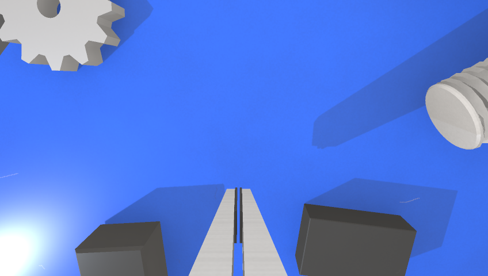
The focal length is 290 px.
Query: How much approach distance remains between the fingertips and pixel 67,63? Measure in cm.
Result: 1.9cm
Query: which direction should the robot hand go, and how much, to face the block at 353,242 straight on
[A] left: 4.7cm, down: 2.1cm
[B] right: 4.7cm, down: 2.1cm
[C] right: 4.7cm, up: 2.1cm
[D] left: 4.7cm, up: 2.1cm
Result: [B]
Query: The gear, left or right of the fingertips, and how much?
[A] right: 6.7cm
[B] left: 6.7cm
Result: [B]
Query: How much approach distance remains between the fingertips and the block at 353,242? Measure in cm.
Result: 0.6cm
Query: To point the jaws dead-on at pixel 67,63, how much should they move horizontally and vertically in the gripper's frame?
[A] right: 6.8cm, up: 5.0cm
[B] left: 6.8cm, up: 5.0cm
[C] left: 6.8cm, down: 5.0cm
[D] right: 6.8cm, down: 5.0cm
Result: [B]
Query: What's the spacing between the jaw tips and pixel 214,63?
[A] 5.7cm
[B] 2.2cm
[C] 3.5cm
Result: [A]
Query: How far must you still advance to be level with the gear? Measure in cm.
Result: 1.7cm
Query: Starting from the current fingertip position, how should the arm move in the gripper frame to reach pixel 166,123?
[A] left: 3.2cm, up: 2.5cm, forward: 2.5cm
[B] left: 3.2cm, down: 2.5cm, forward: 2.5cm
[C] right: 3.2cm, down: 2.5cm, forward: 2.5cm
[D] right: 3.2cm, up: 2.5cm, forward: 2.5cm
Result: [A]
